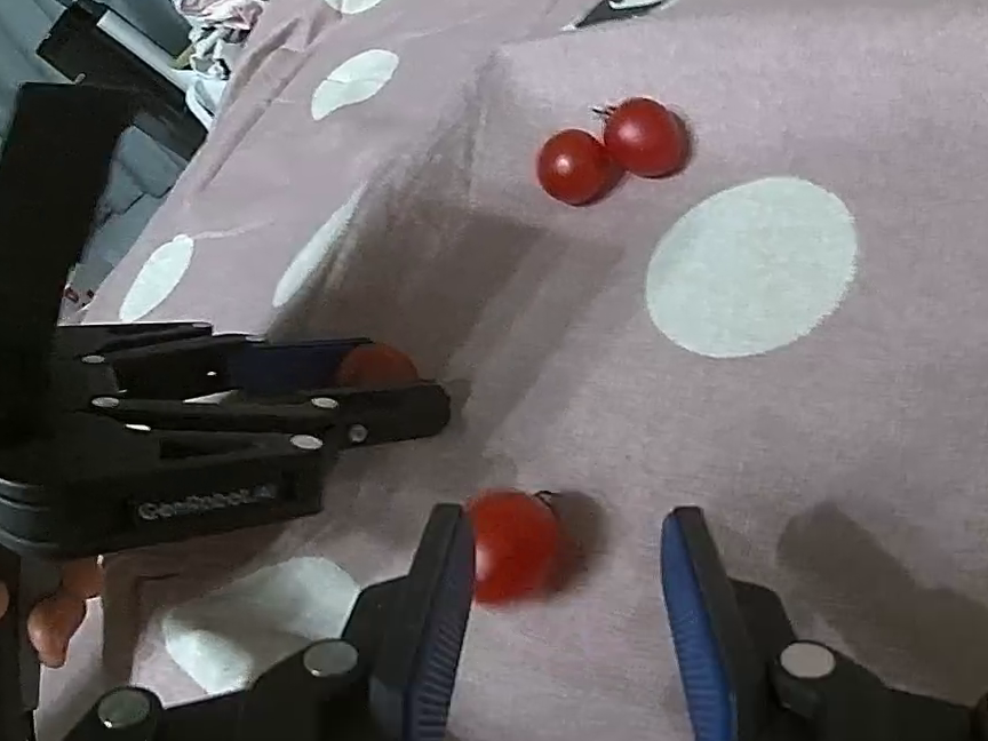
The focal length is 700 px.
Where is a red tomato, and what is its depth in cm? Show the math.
Location: (515, 530)
Endpoints: (511, 490), (520, 597)
Apparent span = √((520 − 511)² + (597 − 490)²) = 107 px
True span ≈ 2.6 cm
Distance = focal length × true span ÷ apparent span = 700 × 2.6 ÷ 107 = 17.0 cm
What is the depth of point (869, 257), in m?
0.187
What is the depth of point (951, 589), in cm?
11.9
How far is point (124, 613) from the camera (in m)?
0.192
